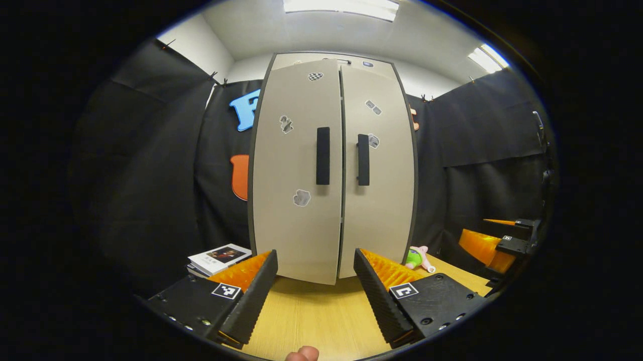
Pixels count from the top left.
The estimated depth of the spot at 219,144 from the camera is 819 millimetres.
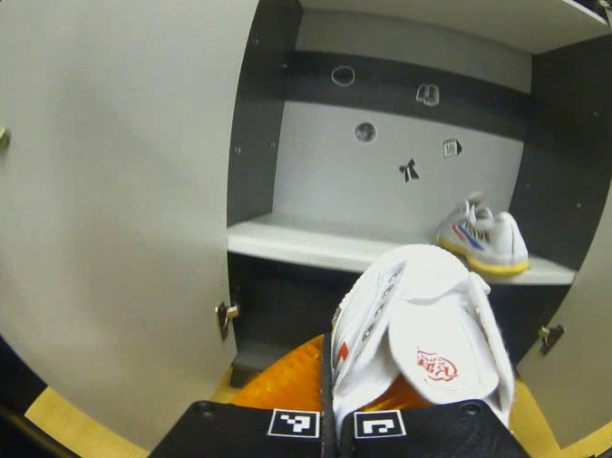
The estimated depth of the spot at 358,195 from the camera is 536 millimetres.
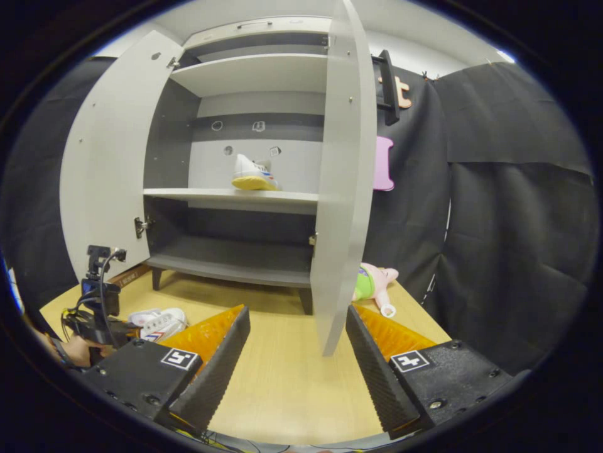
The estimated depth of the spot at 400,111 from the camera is 763 millimetres.
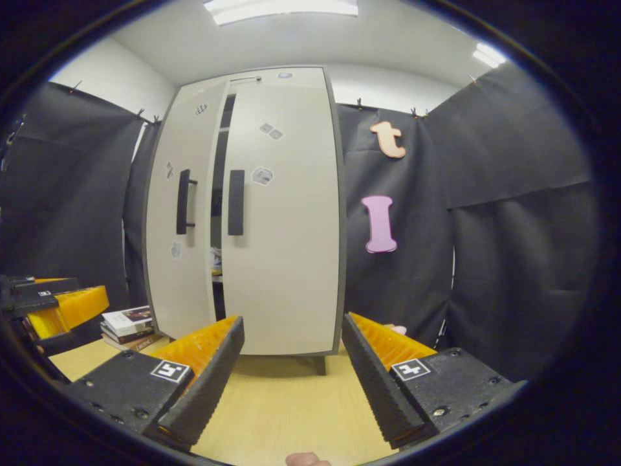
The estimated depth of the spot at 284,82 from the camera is 452 millimetres.
